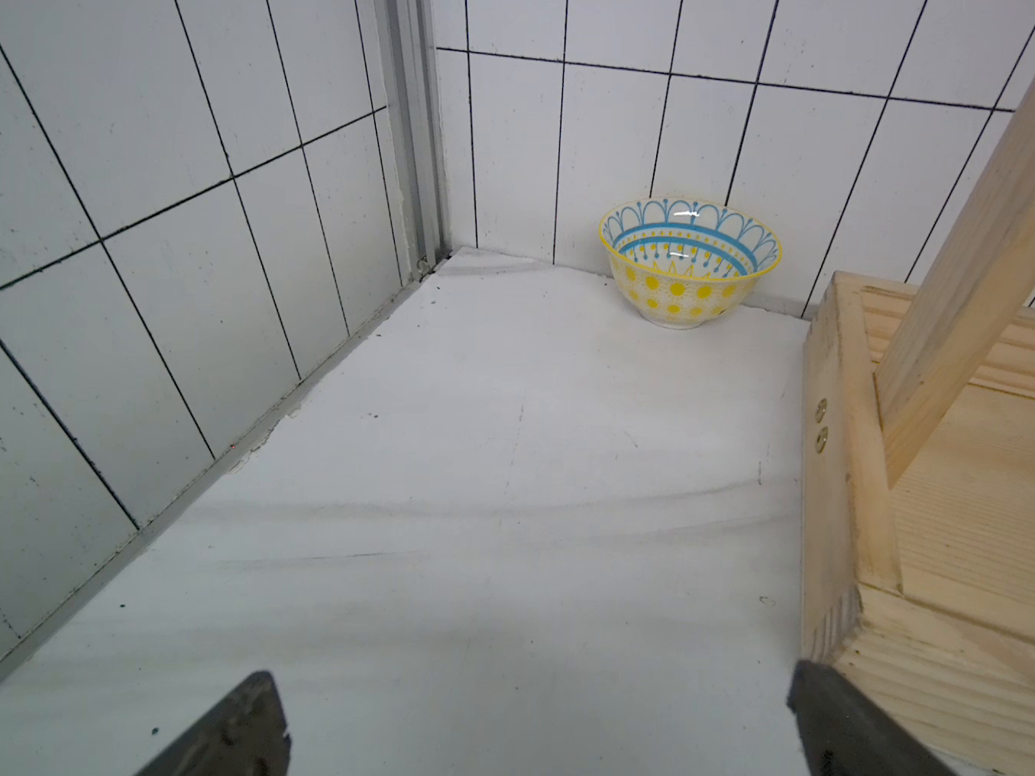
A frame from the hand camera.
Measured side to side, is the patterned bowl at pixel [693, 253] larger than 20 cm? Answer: nope
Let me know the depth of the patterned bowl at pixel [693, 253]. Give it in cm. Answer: The distance between the lens and the patterned bowl at pixel [693, 253] is 36.9 cm.
